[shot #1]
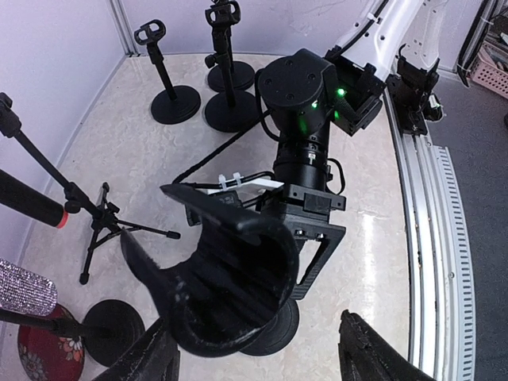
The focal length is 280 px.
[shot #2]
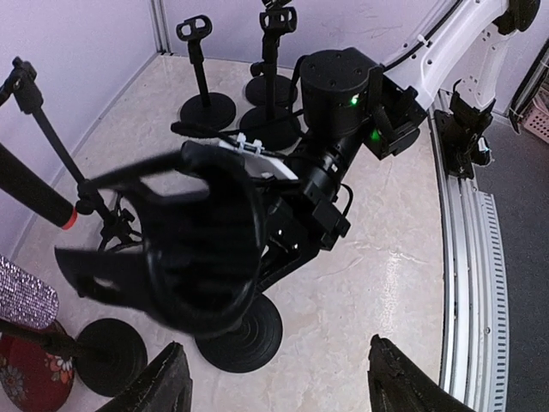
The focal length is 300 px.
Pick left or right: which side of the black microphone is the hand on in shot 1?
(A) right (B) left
A
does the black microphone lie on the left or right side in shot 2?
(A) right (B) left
B
